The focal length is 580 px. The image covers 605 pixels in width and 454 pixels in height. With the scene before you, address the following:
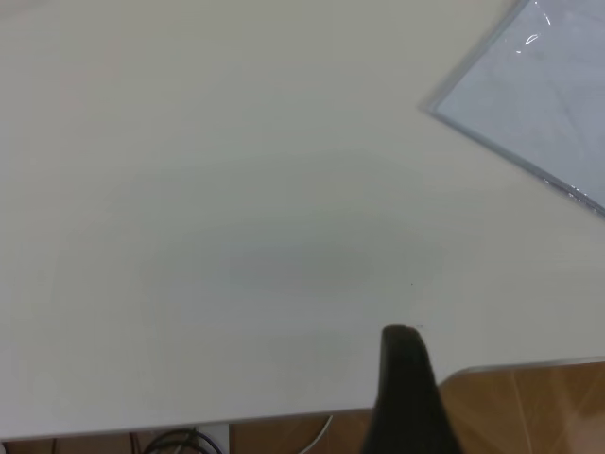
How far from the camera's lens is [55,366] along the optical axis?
47.3 cm

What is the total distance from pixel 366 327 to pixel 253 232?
0.433ft

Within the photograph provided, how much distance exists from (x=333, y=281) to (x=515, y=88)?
27.3cm

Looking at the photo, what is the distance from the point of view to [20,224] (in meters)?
0.528

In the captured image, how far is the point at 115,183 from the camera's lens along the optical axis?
0.544 m

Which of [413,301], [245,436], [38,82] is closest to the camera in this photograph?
[413,301]

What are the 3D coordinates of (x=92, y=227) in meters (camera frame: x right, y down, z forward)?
(-0.195, -0.006, 0.526)

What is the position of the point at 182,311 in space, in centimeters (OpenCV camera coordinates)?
(-10.7, 6.6, 49.1)

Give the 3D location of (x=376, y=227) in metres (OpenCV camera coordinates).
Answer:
(0.061, -0.006, 0.522)

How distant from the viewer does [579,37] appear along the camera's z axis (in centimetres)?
60.5

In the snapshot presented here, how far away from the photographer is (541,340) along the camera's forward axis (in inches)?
18.77

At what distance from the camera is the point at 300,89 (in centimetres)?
58.7

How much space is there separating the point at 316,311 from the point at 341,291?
0.028 meters

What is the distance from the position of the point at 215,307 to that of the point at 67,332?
0.122 meters

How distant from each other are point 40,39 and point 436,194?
445mm

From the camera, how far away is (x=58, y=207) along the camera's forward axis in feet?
1.754

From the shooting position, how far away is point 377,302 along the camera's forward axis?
493 millimetres

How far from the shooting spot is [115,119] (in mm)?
575

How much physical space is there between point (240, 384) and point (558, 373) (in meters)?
1.007

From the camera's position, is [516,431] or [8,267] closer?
[8,267]

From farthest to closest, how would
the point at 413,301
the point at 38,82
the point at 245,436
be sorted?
1. the point at 245,436
2. the point at 38,82
3. the point at 413,301

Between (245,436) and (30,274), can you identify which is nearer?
(30,274)

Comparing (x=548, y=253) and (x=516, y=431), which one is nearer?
(x=548, y=253)
